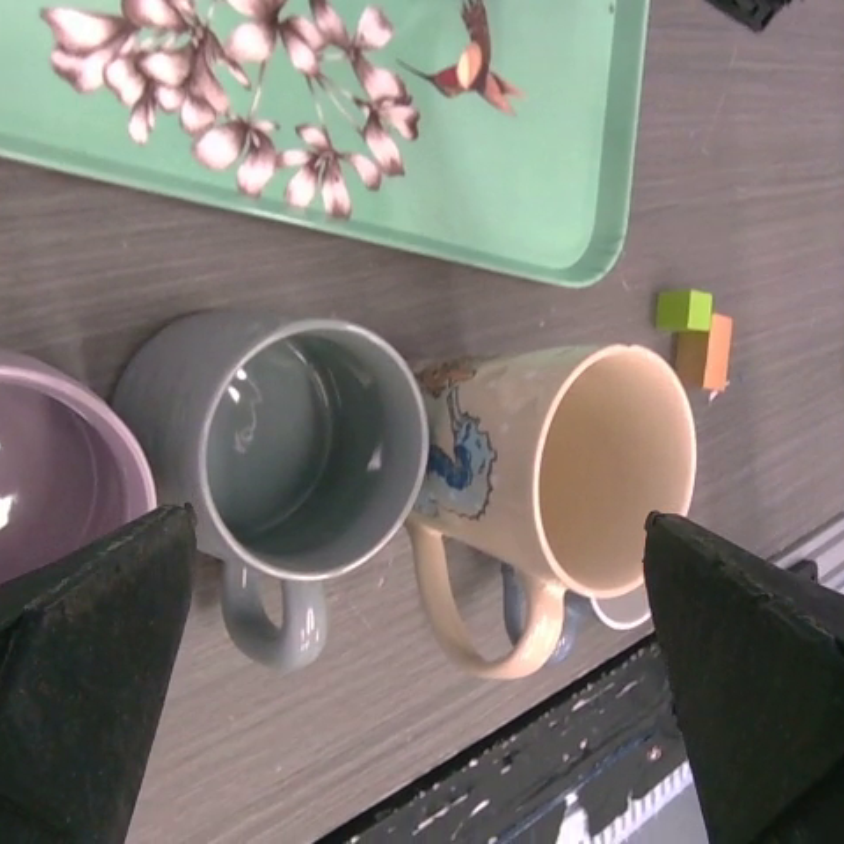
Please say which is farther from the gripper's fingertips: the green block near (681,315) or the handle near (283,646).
the green block
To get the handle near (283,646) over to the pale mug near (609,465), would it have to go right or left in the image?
right
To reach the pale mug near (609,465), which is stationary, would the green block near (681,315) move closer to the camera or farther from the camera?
closer
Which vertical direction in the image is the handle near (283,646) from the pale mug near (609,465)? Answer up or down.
down
